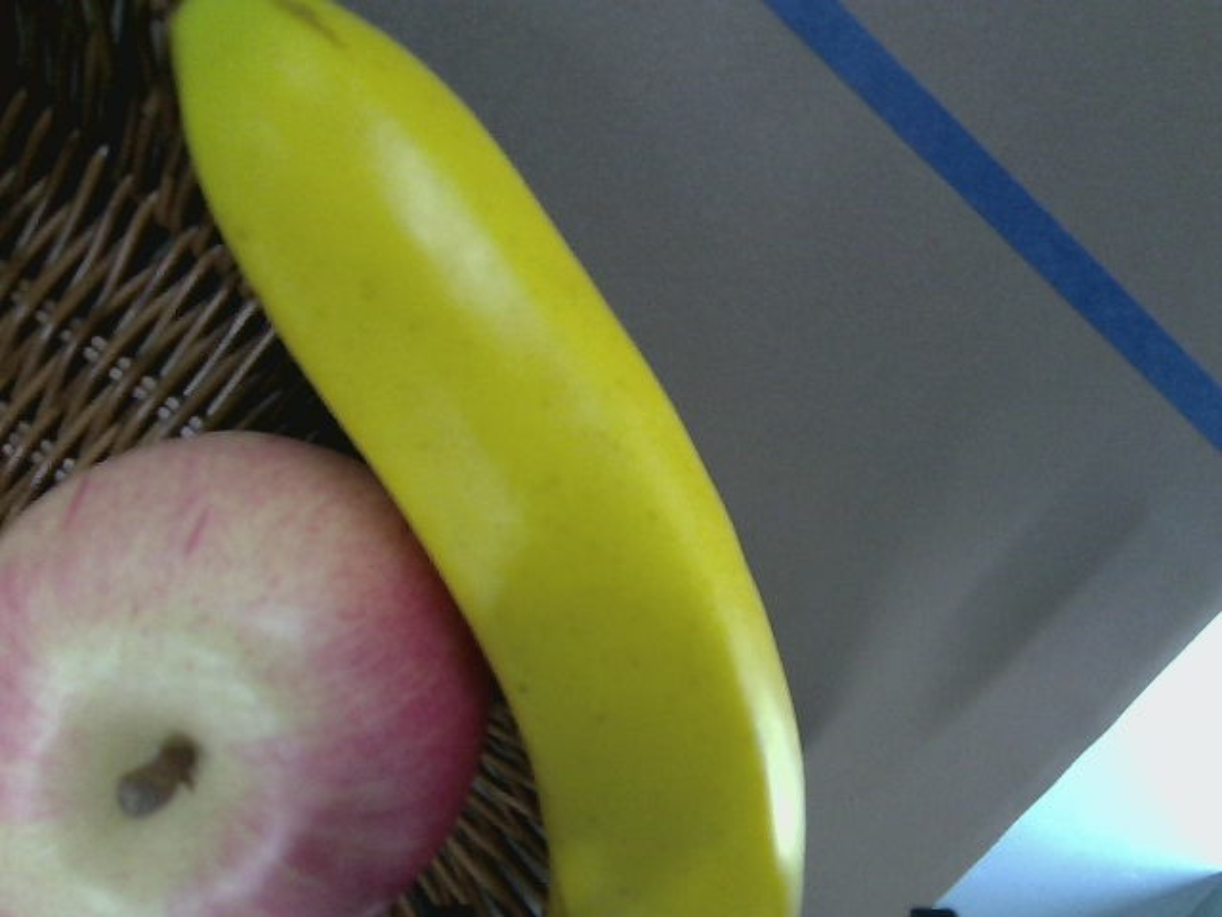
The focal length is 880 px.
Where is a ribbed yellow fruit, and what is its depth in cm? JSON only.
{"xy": [417, 281], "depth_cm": 11.1}
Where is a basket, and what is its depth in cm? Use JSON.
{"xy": [138, 339], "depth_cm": 18.0}
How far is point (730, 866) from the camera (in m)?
0.13
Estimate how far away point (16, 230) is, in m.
0.17
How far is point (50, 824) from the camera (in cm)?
11.4
